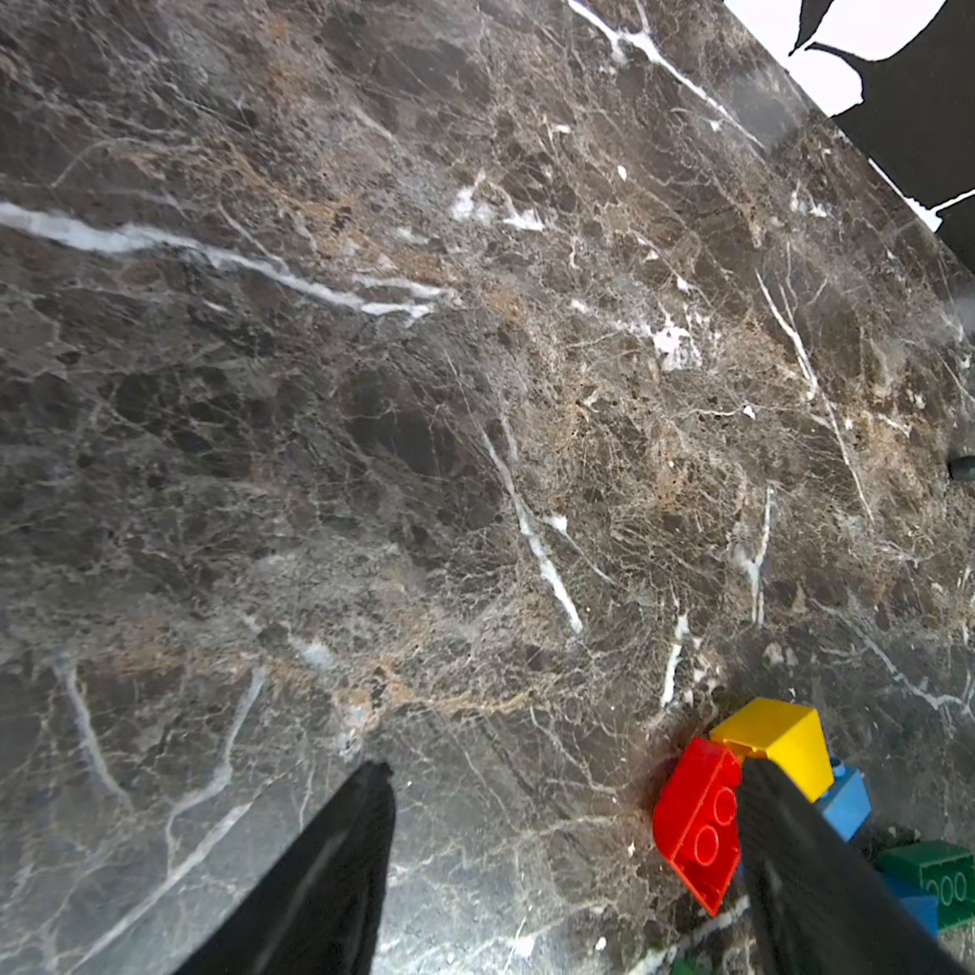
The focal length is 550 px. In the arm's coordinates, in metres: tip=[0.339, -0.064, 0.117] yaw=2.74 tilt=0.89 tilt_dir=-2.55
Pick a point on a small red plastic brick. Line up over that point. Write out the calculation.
Small red plastic brick: at (698, 803)
Spot straight below the gripper: (385, 706)
Error right in the picture ≈ 0.116 m
Error up in the picture ≈ -0.040 m
Picture right, in the arm's axes = (cos(yaw), sin(yaw)) = (cos(2.74), sin(2.74)) = (-0.920, 0.391)
Picture up, in the arm's axes = (-sin(yaw), cos(yaw)) = (-0.391, -0.920)
Move = error right × picture right + error up × picture up = 0.116 × (-0.920, 0.391) + (-0.040) × (-0.391, -0.920) = (-0.091, 0.082) m
Target = tip + move = (0.339, -0.064) + (-0.091, 0.082) = (0.248, 0.018) m
Distance to move = √((-0.091)² + 0.082²) = 0.122 m
Lined up before the move (within 0.02 m)? 0.122 ≥ 0.02, so no
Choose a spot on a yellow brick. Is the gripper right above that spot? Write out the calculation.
Yellow brick: at (774, 729)
Spot straight below the gripper: (385, 706)
Error right in the picture ≈ 0.161 m
Error up in the picture ≈ -0.019 m
Picture right, in the arm's axes = (cos(yaw), sin(yaw)) = (cos(2.74), sin(2.74)) = (-0.920, 0.391)
Picture up, in the arm's axes = (-sin(yaw), cos(yaw)) = (-0.391, -0.920)
Move = error right × picture right + error up × picture up = 0.161 × (-0.920, 0.391) + (-0.019) × (-0.391, -0.920) = (-0.141, 0.080) m
Target = tip + move = (0.339, -0.064) + (-0.141, 0.080) = (0.198, 0.016) m
Distance to move = √((-0.141)² + 0.080²) = 0.162 m
Lined up (within 0.02 m)? 0.162 ≥ 0.02, so no
